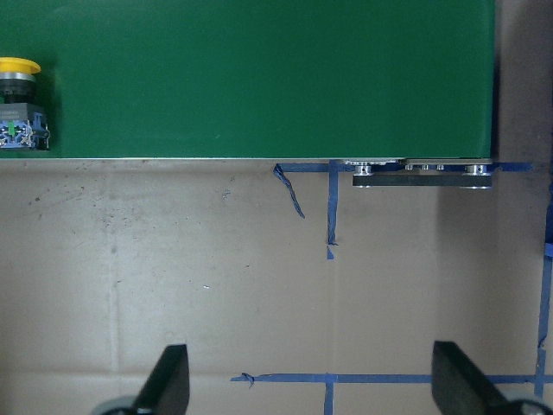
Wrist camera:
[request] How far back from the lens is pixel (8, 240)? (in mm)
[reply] 452
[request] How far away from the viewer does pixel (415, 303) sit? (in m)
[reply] 0.45
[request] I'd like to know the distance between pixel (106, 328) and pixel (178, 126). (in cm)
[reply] 25
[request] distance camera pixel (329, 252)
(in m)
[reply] 0.45
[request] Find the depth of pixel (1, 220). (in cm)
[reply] 45
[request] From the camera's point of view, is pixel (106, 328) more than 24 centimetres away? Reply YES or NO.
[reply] YES.
